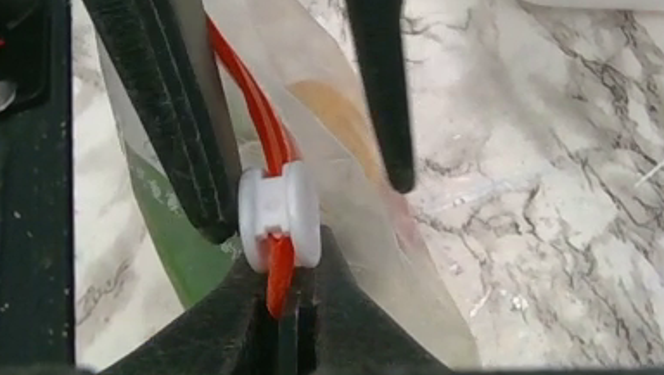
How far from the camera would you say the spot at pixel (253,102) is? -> 13.2 cm
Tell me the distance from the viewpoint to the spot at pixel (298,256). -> 11.5 cm
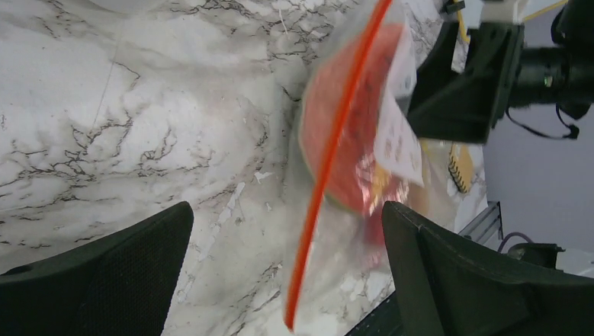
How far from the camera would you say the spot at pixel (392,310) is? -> 39.9 cm
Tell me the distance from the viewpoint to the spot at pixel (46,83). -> 16.4 cm
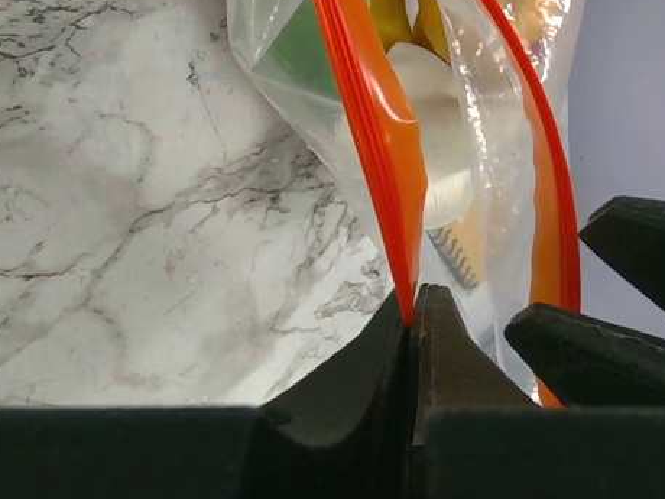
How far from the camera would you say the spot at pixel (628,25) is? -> 52.7 cm
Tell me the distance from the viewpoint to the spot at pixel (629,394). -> 10.1 cm
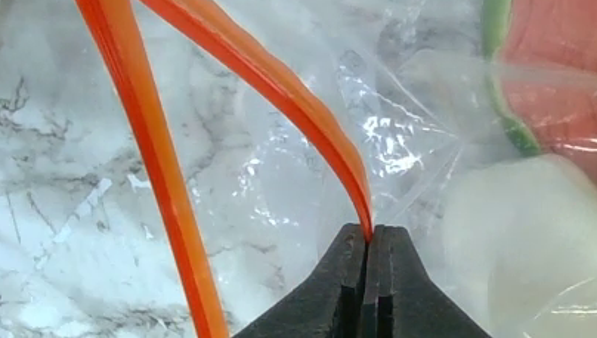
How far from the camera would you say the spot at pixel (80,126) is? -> 33.0 cm
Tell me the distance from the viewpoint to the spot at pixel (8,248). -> 39.1 cm
